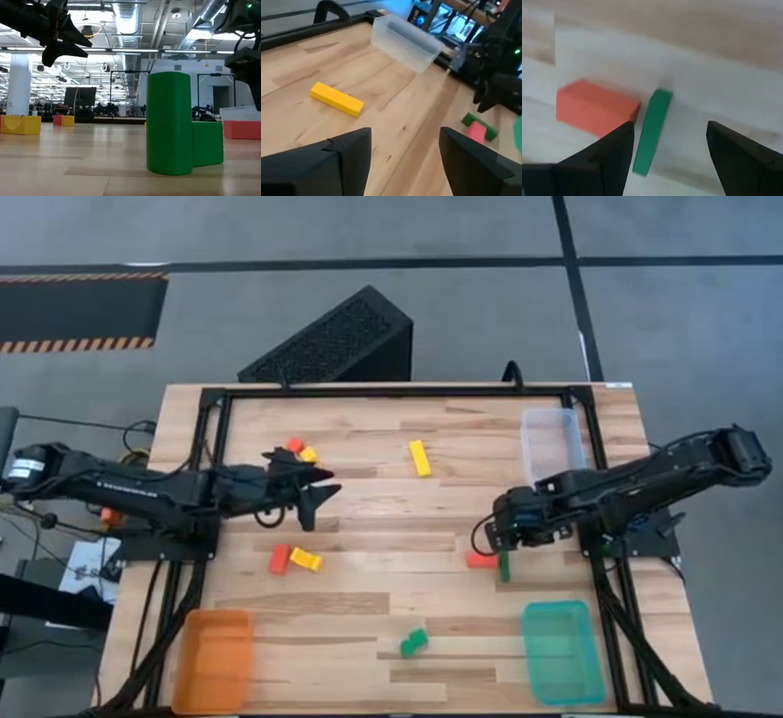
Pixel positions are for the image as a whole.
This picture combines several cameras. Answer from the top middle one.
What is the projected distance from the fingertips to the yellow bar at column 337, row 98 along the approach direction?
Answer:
That'd be 24.5 cm.
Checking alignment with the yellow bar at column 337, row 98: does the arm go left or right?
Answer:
From what I can see, left.
